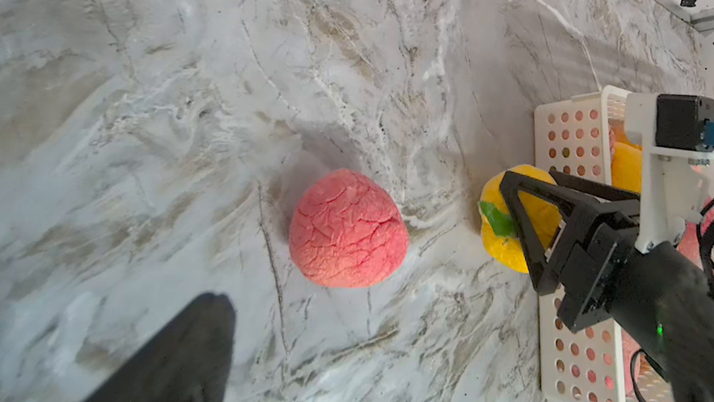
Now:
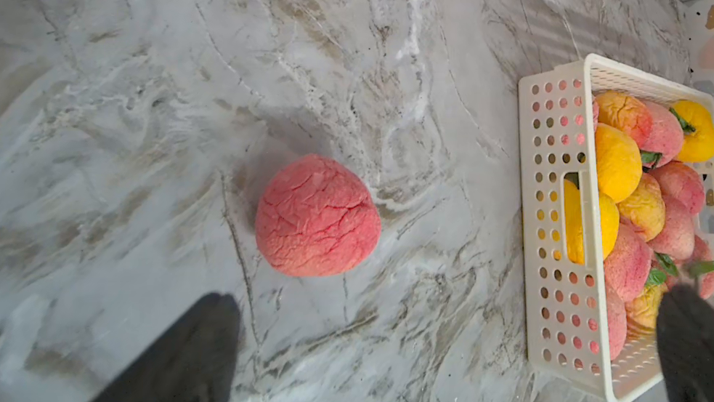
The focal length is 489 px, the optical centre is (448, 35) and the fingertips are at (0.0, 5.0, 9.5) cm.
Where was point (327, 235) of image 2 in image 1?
[359, 248]
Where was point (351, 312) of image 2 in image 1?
[373, 326]
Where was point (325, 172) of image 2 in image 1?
[358, 187]
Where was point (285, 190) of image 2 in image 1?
[320, 203]
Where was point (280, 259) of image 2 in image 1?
[313, 269]
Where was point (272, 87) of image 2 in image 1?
[308, 102]
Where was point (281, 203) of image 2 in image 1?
[316, 215]
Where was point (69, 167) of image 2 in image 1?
[123, 171]
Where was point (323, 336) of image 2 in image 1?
[347, 348]
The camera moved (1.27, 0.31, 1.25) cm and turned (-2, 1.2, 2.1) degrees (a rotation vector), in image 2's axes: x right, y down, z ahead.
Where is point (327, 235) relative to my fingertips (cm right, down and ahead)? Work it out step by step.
In image 1: (359, 248)
Lens distortion: small
Corrected for the turn = (359, 248) rotated by (2, -1.2, -2.1) degrees = (357, 232)
Disparity in x = 357 - 327 = 30 px
Pixels from centre = 357 - 448 = -91 px
Depth = (focal length * move right - pixels from centre * move ahead) / disparity = (489 * 1.27 - (-91) * 1.25) / 30 = (621.03 - (-113.75)) / 30 = 734.78 / 30 = 24.5 cm
Right of the camera ~ -6.1 cm
Down from the camera ~ 9.4 cm
From the fingertips = (right, down, depth) - fingertips = (-6.1, 9.4, 24.5) - (0.0, 5.0, 9.5) = (-6.1, 4.4, 15.0) cm
If I closed now, would that point be between the fingertips? no
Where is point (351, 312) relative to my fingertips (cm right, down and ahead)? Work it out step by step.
In image 1: (373, 326)
Lens distortion: small
Corrected for the turn = (373, 326) rotated by (2, -1.2, -2.1) degrees = (374, 307)
Disparity in x = 374 - 351 = 23 px
Pixels from centre = 374 - 448 = -74 px
Depth = (focal length * move right - pixels from centre * move ahead) / disparity = (489 * 1.27 - (-74) * 1.25) / 23 = (621.03 - (-92.5)) / 23 = 713.53 / 23 = 31.0 cm
Right of the camera ~ -6.2 cm
Down from the camera ~ 16.4 cm
From the fingertips = (right, down, depth) - fingertips = (-6.2, 16.4, 31.0) - (0.0, 5.0, 9.5) = (-6.2, 11.4, 21.5) cm
If I closed now, would that point be between the fingertips? no
